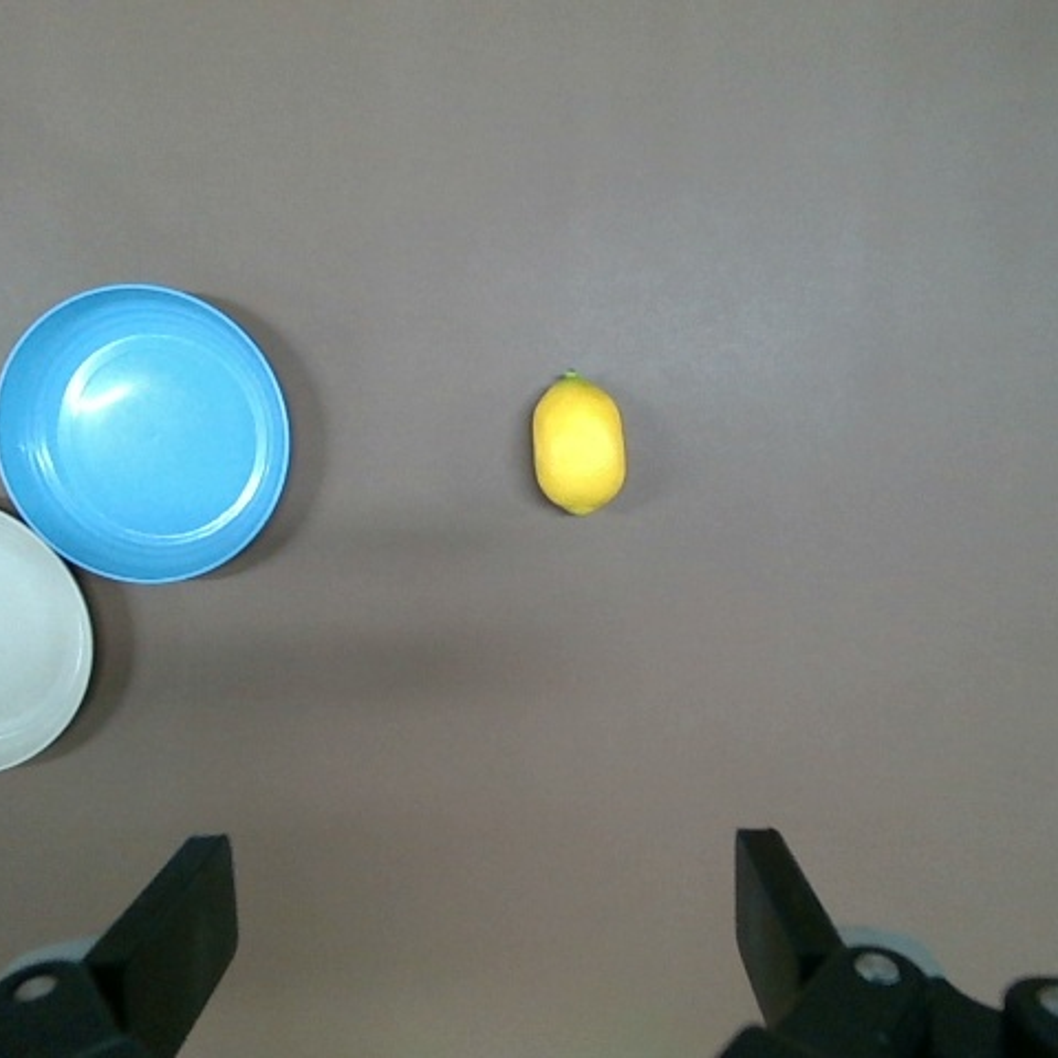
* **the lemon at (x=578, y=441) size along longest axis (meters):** 0.093
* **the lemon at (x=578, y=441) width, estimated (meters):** 0.055
